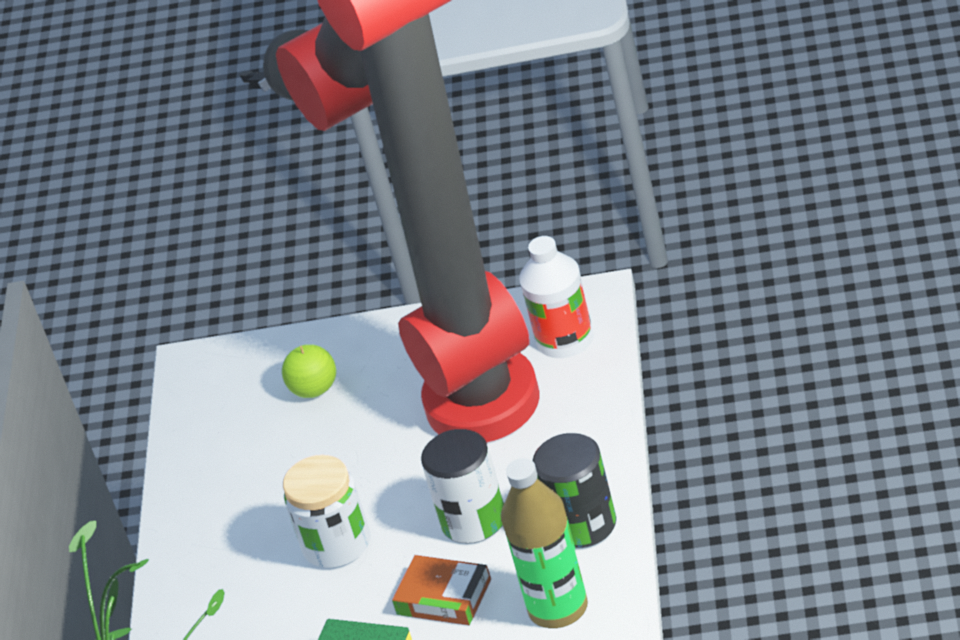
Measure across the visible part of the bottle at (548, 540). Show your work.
Actual size: about 6.4 cm
Edges: (510, 551), (570, 535)
Apparent size = sqrt((570 - 510)^2 + (551 - 535)^2) = 62 px
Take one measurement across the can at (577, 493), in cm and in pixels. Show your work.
Actual size: about 12.6 cm
Edges: (560, 434), (592, 545)
Apparent size = sqrt((592 - 560)^2 + (545 - 434)^2) = 116 px
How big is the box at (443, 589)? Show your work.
Actual size: about 9.0 cm
Edges: (400, 583), (483, 595)
Apparent size = sqrt((483 - 400)^2 + (595 - 583)^2) = 84 px
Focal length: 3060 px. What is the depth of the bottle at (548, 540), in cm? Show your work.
Distance = focal length * actual size / apparent size = 3060 * 6.4 / 62 = 315.9 cm
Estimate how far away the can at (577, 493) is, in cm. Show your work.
Distance = focal length * actual size / apparent size = 3060 * 12.6 / 116 = 332.4 cm
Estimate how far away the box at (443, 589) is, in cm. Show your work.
Distance = focal length * actual size / apparent size = 3060 * 9.0 / 84 = 327.9 cm
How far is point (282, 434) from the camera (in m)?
3.52
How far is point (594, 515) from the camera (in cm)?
326.0
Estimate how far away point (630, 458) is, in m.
3.38
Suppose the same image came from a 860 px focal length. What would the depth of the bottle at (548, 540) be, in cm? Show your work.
Distance = focal length * actual size / apparent size = 860 * 6.4 / 62 = 88.8 cm
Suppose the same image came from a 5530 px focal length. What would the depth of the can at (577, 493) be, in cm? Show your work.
Distance = focal length * actual size / apparent size = 5530 * 12.6 / 116 = 600.7 cm
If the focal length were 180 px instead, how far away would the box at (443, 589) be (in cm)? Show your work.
Distance = focal length * actual size / apparent size = 180 * 9.0 / 84 = 19.3 cm
